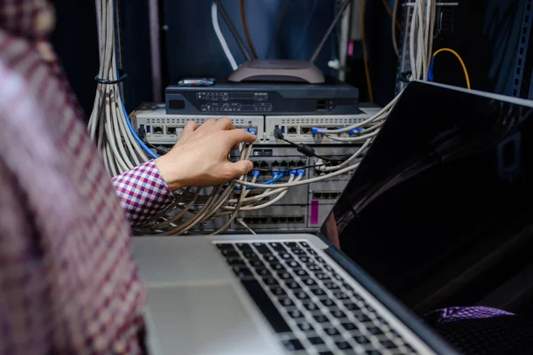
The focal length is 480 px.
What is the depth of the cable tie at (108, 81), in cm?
107.2
